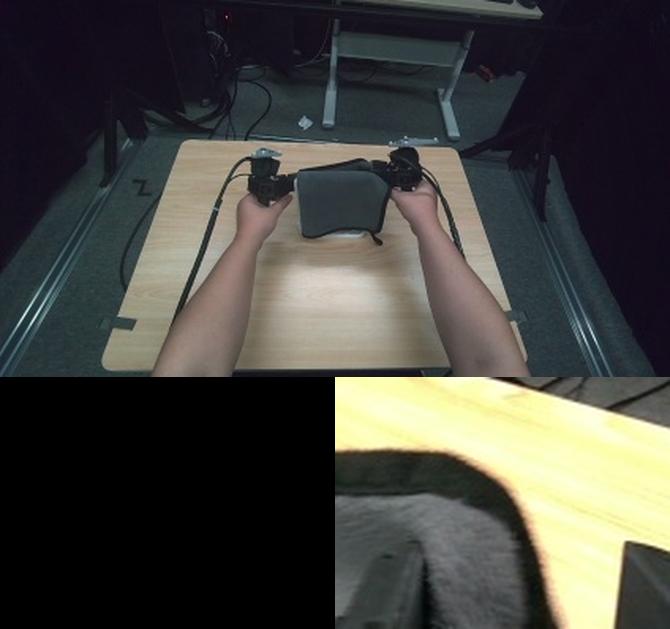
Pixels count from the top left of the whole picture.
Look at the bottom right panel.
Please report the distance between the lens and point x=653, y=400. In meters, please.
about 1.365 m
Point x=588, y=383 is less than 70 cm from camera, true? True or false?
false
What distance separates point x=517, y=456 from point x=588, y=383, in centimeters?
about 117.2 cm
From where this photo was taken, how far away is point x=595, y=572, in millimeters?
about 265 mm
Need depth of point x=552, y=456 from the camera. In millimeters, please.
about 330 mm
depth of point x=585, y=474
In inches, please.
about 12.4 in
